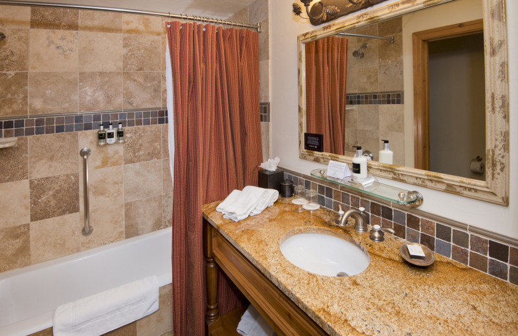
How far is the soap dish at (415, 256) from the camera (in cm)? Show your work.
Opposite edges: (399, 250), (434, 259)
True size ≈ 13.1 cm
Apparent size = sqrt((434 - 399)^2 + (259 - 250)^2) = 36 px
Focal length ≈ 280 px
Distance = focal length * true size / apparent size = 280 * 13.1 / 36 = 101.9 cm
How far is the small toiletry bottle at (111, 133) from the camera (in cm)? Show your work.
Opposite edges: (110, 123), (110, 144)
True size ≈ 15.7 cm
Apparent size = 144 - 123 = 21 px
Distance = focal length * true size / apparent size = 280 * 15.7 / 21 = 209.3 cm
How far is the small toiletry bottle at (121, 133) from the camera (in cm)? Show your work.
Opposite edges: (120, 122), (120, 143)
True size ≈ 16.1 cm
Apparent size = 143 - 122 = 21 px
Distance = focal length * true size / apparent size = 280 * 16.1 / 21 = 214.7 cm
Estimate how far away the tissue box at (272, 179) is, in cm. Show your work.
Opposite edges: (257, 179), (284, 179)
True size ≈ 16.7 cm
Apparent size = 284 - 257 = 27 px
Distance = focal length * true size / apparent size = 280 * 16.7 / 27 = 173.2 cm
